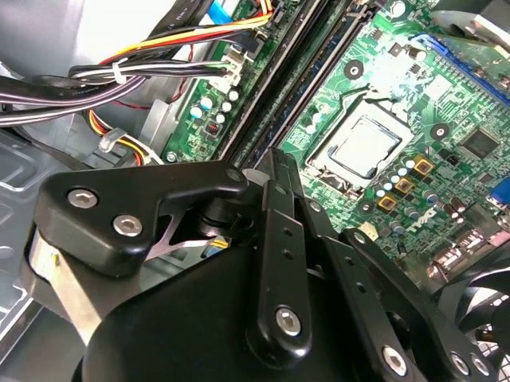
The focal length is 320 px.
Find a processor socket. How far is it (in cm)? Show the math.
Pixel: (365, 139)
Edges: (323, 180), (390, 113)
Size in pixels = sqrt((390 - 323)**2 + (180 - 113)**2) = 95 px
Physical size ~ 6.5 cm
Distance = focal length * physical size / size in pixels = 320 * 6.5 / 95 = 21.9 cm
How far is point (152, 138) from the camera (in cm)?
23.5
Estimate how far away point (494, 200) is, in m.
0.23
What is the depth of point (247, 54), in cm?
18.5
